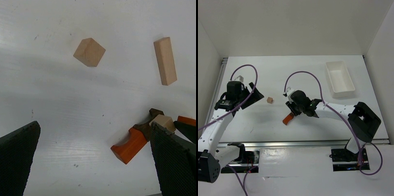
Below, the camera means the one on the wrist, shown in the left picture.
Question: Tell me the along-axis distance from the gripper's tips to the tan bar @ [165, 60]. Measure in centimetres.
Answer: 21

Question: How far apart sideways are the gripper tips and the tan bar @ [165, 60], and in what direction (centimetres)? Positive means right.
Answer: 13

